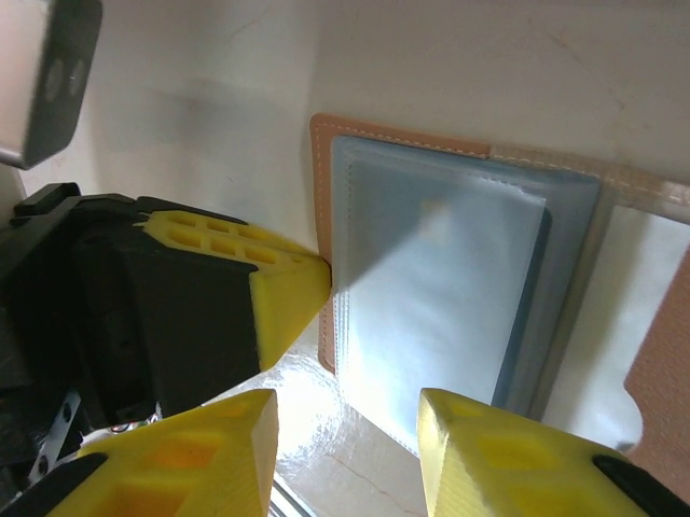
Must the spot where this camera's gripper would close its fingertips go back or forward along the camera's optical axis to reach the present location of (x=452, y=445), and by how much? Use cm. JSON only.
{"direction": "back", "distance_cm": 2.7}

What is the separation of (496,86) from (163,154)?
7.23 inches

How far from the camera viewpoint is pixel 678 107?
0.248 ft

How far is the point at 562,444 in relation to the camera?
0.066 meters

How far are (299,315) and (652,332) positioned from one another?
9.7 centimetres

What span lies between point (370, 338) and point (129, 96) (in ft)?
0.629

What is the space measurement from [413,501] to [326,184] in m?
0.134

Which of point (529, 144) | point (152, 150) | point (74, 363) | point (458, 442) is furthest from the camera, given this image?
point (152, 150)

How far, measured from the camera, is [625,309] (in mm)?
84

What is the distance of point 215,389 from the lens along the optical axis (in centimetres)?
13.3

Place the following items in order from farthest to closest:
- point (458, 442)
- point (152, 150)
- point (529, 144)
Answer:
point (152, 150) → point (529, 144) → point (458, 442)

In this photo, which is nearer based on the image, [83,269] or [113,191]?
[83,269]

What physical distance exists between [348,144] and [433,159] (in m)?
0.027

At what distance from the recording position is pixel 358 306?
5.33 inches

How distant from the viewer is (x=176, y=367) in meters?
0.125

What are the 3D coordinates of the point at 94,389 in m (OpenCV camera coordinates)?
(-0.073, 0.038, 0.123)

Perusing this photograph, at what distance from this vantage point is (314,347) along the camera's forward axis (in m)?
0.186

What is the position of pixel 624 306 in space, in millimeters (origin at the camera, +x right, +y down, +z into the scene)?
(56, 10, 84)

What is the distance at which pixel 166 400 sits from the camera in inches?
5.06

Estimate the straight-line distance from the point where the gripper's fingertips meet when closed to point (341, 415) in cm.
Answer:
10.3

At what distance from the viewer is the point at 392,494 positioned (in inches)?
7.21

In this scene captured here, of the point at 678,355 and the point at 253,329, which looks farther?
the point at 253,329

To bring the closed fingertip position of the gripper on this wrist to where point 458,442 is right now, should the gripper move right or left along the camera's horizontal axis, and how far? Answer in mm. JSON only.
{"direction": "right", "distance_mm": 17}

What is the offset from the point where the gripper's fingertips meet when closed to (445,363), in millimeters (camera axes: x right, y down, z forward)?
(27, -5, 23)

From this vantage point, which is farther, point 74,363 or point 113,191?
point 113,191

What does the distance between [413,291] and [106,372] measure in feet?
0.306

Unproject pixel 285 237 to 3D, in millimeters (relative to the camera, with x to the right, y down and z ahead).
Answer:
(-22, -8, 162)
